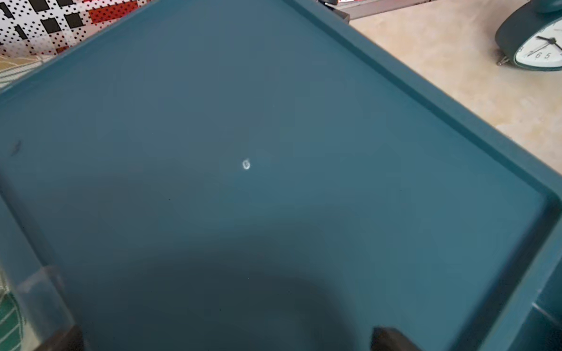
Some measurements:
The estimated depth of the spot at (x=4, y=350) from the camera is 18.8 centimeters.
Checking the spot at (x=85, y=323) against the spot at (x=380, y=207), the one with less depth is the spot at (x=85, y=323).
Taking depth into account, the spot at (x=459, y=346) and the spot at (x=380, y=207) are 4.8 centimeters apart.
